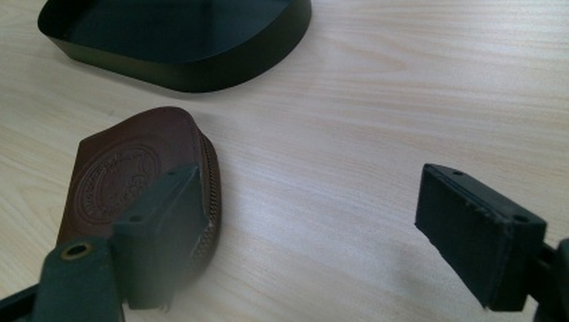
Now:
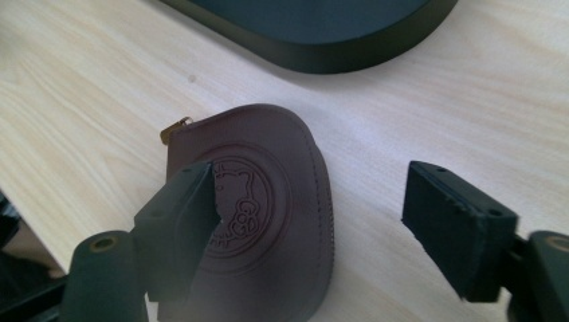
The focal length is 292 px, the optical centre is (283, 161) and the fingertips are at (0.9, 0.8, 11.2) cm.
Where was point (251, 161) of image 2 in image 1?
[145, 146]
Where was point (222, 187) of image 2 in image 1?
[118, 169]
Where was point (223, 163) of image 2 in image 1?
[121, 151]
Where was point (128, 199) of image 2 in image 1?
[38, 220]
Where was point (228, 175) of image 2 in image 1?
[124, 159]
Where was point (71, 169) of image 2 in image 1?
out of view
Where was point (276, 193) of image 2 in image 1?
[162, 166]
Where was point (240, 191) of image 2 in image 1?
[133, 168]
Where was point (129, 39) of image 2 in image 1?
[59, 95]
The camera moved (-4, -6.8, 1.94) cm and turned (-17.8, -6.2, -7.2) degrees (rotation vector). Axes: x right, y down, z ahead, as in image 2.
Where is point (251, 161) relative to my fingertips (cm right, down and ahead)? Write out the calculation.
Match in image 1: (145, 146)
Lens distortion: small
With the camera's turn undone = (145, 146) rotated by (17.8, 6.2, 7.2) degrees = (182, 37)
Parallax in y = 37 - 161 = -124 px
Pixels from centre = 37 - 161 = -124 px
Depth = (focal length × move down - pixels from centre × move ahead) / parallax = (292 × (-6.8) - (-124) × 1.94) / (-124) = (-1985.6 - (-240.56)) / (-124) = -1745.04 / (-124) = 14.1 cm
Right of the camera = (x - centre x) × depth / focal length = (251 - 283) × 14.1 / 292 = -1.5 cm
Down from the camera = (y - centre y) × depth / focal length = (161 - 161) × 14.1 / 292 = 0.0 cm
From the fingertips = (right, down, depth) - fingertips = (-1.5, 0.0, 14.1) - (0.9, 0.8, 11.2) = (-2.4, -0.8, 2.9) cm
If I closed now, would that point be between the fingertips? no
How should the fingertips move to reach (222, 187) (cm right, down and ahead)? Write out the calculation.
Match in image 1: (118, 169)
Lens distortion: small
With the camera's turn undone = (118, 169) rotated by (17.8, 6.2, 7.2) degrees = (156, 59)
Parallax in y = 59 - 187 = -128 px
Pixels from centre = 59 - 161 = -102 px
Depth = (focal length × move down - pixels from centre × move ahead) / parallax = (292 × (-6.8) - (-102) × 1.94) / (-128) = (-1985.6 - (-197.88)) / (-128) = -1787.72 / (-128) = 14.0 cm
Right of the camera = (x - centre x) × depth / focal length = (222 - 283) × 14.0 / 292 = -2.9 cm
Down from the camera = (y - centre y) × depth / focal length = (187 - 161) × 14.0 / 292 = 1.2 cm
From the fingertips = (right, down, depth) - fingertips = (-2.9, 1.2, 14.0) - (0.9, 0.8, 11.2) = (-3.8, 0.4, 2.8) cm
If I closed now, would that point be between the fingertips? no
